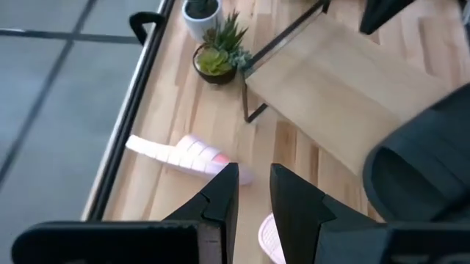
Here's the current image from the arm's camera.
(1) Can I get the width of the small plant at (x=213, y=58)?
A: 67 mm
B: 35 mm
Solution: A
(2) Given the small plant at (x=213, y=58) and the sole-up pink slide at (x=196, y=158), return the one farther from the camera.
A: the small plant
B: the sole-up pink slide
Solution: A
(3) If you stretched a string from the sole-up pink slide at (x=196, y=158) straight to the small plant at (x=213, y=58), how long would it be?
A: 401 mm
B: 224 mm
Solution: B
